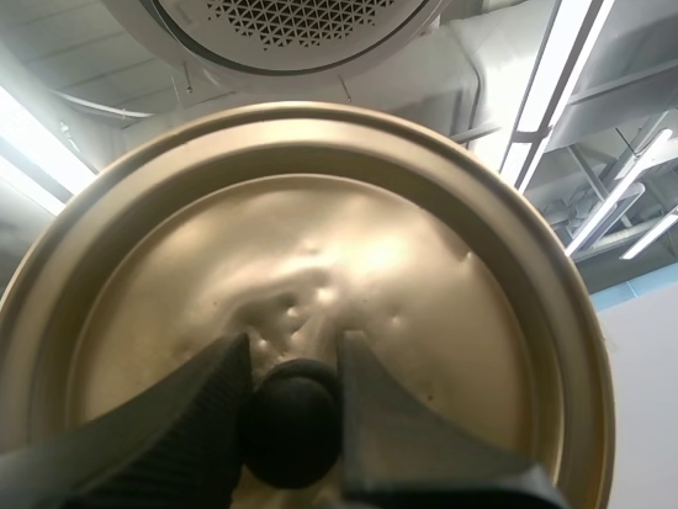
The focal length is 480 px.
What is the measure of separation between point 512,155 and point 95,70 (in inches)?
78.31

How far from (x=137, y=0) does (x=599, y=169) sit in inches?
176.14

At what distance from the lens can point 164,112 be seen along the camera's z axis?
2.386 metres

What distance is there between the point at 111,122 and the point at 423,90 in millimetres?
1523

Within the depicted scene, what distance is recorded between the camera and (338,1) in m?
0.997

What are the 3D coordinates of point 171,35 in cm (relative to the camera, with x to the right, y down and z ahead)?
(-33.7, -44.3, 95.7)

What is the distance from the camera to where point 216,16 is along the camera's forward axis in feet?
3.124

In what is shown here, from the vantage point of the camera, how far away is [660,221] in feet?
14.333

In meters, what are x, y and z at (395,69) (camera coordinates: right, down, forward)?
(0.235, -0.774, 1.975)

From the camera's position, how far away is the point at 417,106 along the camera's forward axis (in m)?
2.003

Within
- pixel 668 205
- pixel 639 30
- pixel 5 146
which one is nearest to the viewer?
pixel 5 146

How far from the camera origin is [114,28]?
1.913 meters

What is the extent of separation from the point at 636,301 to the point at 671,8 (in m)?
1.953

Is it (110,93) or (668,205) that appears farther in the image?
(668,205)

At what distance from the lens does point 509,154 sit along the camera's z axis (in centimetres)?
241.3

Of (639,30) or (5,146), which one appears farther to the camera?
(639,30)

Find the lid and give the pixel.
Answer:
[318, 231]

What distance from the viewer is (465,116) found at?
2155 mm
